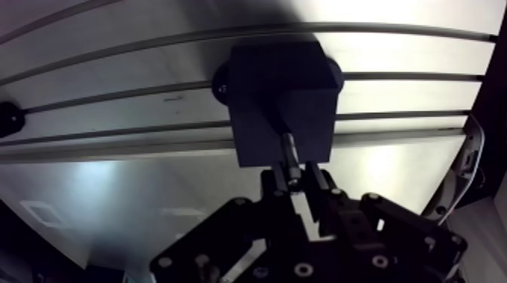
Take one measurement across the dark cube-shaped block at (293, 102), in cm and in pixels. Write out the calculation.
Physical size: about 7.4 cm
Endpoints: (227, 107), (336, 100)
Size in the image = sqrt((336 - 227)^2 + (107 - 100)^2) = 109 px
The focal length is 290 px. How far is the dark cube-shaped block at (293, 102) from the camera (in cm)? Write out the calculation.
Depth = focal length * physical size / size in the image = 290 * 7.4 / 109 = 19.7 cm
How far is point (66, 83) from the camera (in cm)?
26.2
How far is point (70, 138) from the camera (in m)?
0.323
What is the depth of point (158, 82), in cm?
26.2
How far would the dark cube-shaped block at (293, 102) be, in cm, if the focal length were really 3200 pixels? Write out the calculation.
Depth = focal length * physical size / size in the image = 3200 * 7.4 / 109 = 217.2 cm
